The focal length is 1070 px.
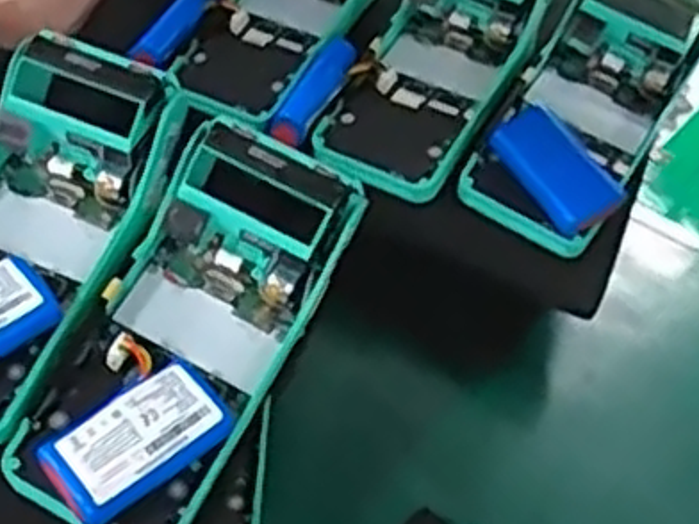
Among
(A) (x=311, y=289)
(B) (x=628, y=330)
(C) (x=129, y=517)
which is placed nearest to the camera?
(C) (x=129, y=517)

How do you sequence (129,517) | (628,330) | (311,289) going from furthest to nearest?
(628,330), (311,289), (129,517)

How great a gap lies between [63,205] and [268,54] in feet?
0.719

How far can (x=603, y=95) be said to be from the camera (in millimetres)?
637

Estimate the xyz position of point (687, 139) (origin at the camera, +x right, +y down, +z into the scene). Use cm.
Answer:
(23.6, -8.8, 80.2)

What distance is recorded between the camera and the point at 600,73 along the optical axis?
25.18 inches

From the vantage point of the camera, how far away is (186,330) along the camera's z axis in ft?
1.476

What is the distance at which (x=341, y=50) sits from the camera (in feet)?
1.987

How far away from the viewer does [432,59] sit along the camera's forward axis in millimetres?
654

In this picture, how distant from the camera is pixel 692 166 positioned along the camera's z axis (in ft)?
2.554

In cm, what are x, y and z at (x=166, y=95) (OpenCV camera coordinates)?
(-7.9, -7.2, 45.1)

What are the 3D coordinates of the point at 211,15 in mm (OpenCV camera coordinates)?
(-85, -152, 645)

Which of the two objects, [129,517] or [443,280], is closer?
[129,517]

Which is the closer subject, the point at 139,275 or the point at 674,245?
the point at 139,275

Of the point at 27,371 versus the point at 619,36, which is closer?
the point at 27,371

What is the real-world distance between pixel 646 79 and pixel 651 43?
0.065 feet

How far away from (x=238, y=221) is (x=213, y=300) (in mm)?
41

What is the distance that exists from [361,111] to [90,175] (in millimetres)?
202

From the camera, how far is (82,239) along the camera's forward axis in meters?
0.471

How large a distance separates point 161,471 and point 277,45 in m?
0.335

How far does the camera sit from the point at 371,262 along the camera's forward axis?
0.596 metres

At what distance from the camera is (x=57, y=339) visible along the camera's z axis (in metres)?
0.419

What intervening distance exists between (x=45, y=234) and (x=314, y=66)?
200 mm
